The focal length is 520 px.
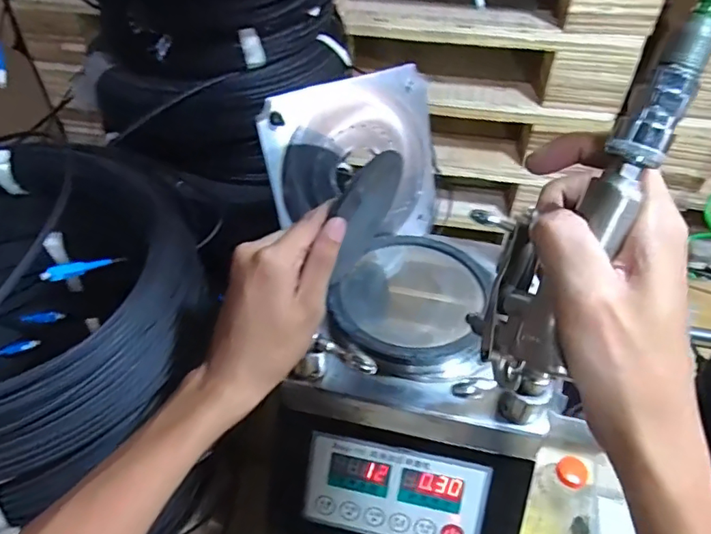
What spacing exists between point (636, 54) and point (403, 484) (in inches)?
27.16

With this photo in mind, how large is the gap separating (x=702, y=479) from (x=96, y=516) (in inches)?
11.90

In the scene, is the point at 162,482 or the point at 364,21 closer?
the point at 162,482

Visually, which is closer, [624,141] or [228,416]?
[624,141]

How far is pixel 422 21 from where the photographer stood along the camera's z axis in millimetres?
790

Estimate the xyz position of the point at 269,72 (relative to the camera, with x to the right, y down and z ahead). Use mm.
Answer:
(-100, -225, 598)

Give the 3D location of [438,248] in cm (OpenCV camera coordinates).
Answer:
(8.2, -1.8, 50.8)

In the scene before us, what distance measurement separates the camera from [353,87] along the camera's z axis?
455mm

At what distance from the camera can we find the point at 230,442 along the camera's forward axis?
562mm

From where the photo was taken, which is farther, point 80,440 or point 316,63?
point 316,63

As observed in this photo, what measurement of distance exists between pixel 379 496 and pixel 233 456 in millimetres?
193

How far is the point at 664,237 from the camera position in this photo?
0.215 meters

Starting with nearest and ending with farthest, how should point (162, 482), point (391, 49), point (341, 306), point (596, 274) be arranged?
point (596, 274) → point (162, 482) → point (341, 306) → point (391, 49)

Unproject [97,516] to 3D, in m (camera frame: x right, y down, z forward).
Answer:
(-0.146, 0.141, 0.292)

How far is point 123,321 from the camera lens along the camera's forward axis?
0.371 meters

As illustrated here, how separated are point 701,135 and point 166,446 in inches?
34.66

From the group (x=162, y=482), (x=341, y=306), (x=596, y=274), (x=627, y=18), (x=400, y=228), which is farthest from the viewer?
(x=627, y=18)

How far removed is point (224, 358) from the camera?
13.54 inches

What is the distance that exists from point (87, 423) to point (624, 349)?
343 mm

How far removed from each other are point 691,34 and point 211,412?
318mm

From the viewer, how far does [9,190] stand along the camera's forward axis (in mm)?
497

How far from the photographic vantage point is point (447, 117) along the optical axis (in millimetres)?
832

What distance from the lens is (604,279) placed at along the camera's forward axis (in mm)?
208
